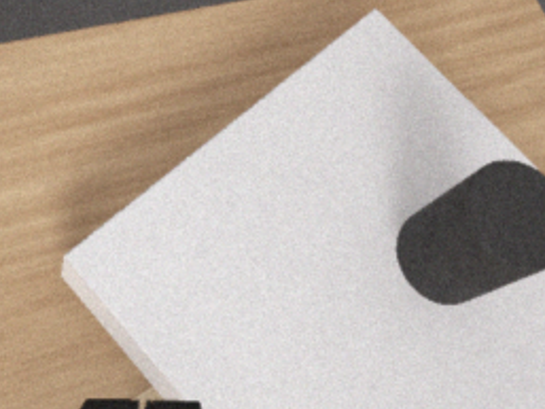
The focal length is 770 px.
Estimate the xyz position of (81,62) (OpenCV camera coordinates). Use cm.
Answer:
(-9.7, -7.2, 38.2)

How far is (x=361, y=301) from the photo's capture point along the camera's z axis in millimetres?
341

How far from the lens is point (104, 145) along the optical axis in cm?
37.2

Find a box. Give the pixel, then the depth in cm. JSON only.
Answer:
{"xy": [378, 367], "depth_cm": 33.4}

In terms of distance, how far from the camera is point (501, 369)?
35.0cm

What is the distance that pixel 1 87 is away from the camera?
0.366m

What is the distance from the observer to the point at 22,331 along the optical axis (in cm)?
33.6

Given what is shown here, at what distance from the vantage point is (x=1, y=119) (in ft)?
1.185

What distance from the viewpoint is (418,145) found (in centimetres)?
37.5

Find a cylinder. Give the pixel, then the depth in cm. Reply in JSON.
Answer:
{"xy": [484, 234], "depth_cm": 29.2}

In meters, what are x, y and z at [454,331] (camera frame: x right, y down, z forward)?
(0.078, 0.053, 0.349)

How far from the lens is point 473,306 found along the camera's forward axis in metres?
0.356
